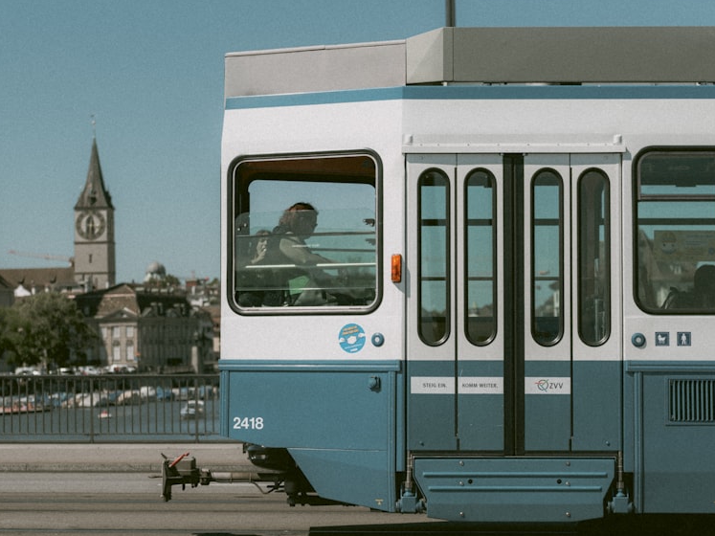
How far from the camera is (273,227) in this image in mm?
9100

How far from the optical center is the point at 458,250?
28.9 feet

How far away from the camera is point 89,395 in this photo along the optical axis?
17460mm

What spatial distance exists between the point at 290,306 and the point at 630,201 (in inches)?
96.5

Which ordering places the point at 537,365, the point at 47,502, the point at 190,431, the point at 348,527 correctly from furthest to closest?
the point at 190,431, the point at 47,502, the point at 348,527, the point at 537,365

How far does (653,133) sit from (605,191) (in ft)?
1.72

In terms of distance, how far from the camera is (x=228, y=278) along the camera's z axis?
30.0 feet

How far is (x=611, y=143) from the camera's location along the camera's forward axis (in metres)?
8.88

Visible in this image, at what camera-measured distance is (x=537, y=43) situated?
8.99 metres

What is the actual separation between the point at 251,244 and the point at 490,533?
2.92 meters

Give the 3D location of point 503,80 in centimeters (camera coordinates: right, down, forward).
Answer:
(102, -130, 902)

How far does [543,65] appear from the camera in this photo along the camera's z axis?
902 cm

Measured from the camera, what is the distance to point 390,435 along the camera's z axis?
29.0 ft

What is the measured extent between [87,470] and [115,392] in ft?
4.76

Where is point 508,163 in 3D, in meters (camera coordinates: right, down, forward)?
(1.04, -0.72, 8.91)

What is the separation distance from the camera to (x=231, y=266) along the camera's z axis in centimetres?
914

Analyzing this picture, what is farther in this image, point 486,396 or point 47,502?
point 47,502

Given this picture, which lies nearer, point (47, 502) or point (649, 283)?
point (649, 283)

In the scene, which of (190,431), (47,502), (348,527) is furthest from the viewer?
(190,431)

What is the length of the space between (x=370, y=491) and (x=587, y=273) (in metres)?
2.10

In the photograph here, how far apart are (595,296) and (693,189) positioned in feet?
3.21

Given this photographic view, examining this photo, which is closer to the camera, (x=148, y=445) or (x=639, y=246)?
(x=639, y=246)

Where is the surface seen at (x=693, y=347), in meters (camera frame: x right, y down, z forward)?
(2.28, 0.54, 8.77)
